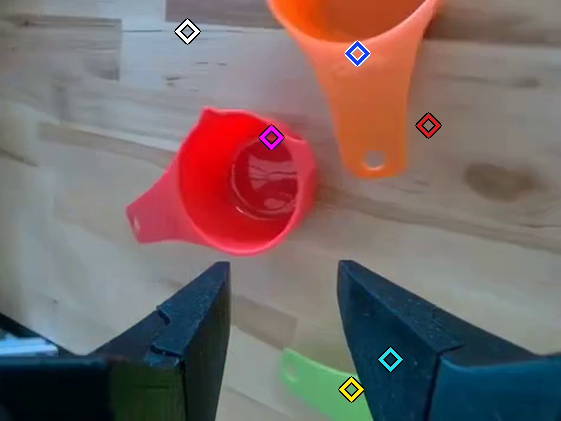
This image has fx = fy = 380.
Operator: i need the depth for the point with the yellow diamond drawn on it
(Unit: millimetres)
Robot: 223 millimetres
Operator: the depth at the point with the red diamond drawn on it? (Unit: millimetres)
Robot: 210 millimetres
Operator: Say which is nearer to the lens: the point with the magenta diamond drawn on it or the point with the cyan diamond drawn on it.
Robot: the point with the cyan diamond drawn on it
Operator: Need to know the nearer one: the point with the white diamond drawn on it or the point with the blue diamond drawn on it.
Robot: the point with the blue diamond drawn on it
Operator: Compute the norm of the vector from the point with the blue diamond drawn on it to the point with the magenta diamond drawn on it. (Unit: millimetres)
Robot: 87 millimetres
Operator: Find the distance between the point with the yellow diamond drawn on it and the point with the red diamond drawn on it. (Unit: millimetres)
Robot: 155 millimetres
